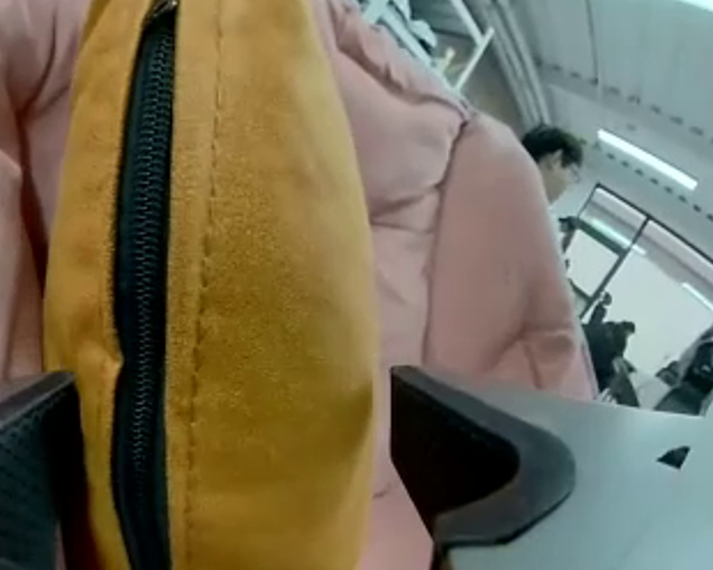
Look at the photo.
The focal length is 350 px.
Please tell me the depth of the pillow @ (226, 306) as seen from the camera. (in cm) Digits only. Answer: 7.1
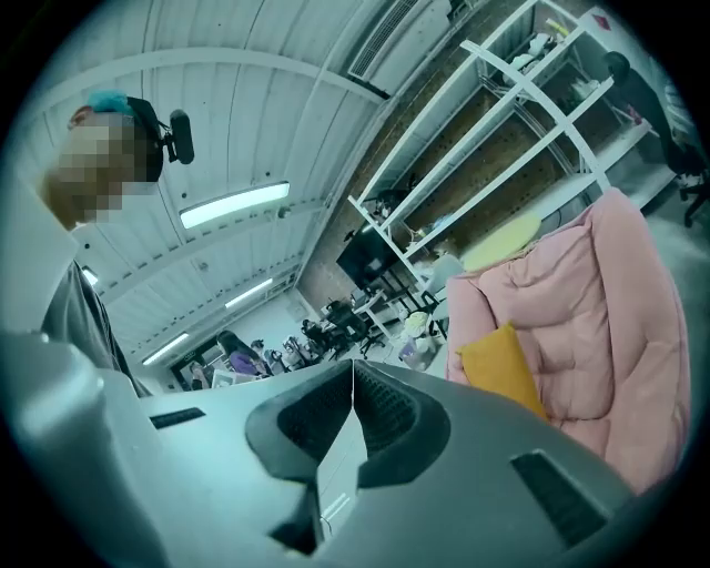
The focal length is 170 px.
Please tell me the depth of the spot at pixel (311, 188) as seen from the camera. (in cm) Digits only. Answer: 262.5
